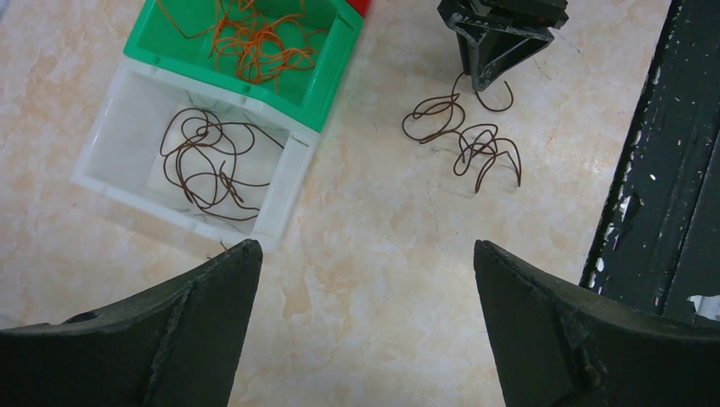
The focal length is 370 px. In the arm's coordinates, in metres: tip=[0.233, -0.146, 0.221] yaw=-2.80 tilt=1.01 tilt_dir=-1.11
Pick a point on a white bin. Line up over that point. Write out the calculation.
White bin: at (118, 167)
Going straight down, the gripper lands at: (405, 251)
Offset right in the image ≈ -0.264 m
Offset up in the image ≈ 0.077 m
Image right, in the arm's axes = (cos(yaw), sin(yaw)) = (cos(-2.80), sin(-2.80)) = (-0.942, -0.335)
Image up, in the arm's axes = (-sin(yaw), cos(yaw)) = (0.335, -0.942)
Move = offset right * image right + offset up * image up = -0.264 * (-0.942, -0.335) + 0.077 * (0.335, -0.942) = (0.274, 0.016) m
Goal = tip + move = (0.233, -0.146) + (0.274, 0.016) = (0.507, -0.130) m
Length of the move = sqrt(0.274^2 + 0.016^2) = 0.274 m
Lined up already (within 0.02 m)? 0.274 >= 0.02, so no
